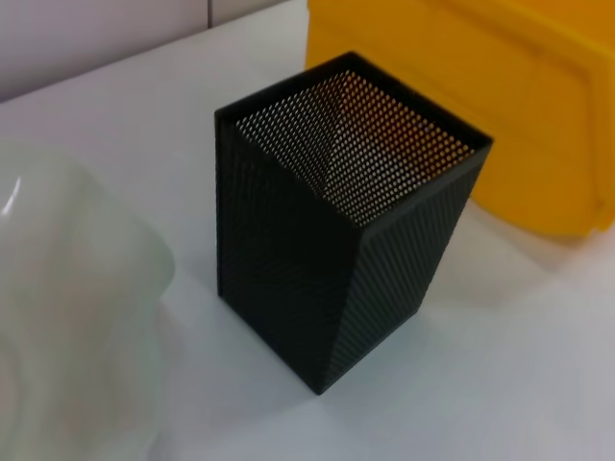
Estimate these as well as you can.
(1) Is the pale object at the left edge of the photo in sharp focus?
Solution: No, the pale object at the left edge is blurry.
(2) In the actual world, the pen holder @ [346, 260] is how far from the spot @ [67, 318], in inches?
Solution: Somewhere around 5.4 inches.
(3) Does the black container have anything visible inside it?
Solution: No, the black container looks empty.
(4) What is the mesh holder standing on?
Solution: The mesh holder is standing on a white surface.
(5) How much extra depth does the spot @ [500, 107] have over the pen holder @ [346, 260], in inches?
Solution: Something like 4.2 inches.
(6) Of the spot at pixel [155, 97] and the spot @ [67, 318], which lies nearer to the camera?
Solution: Should be the spot @ [67, 318].
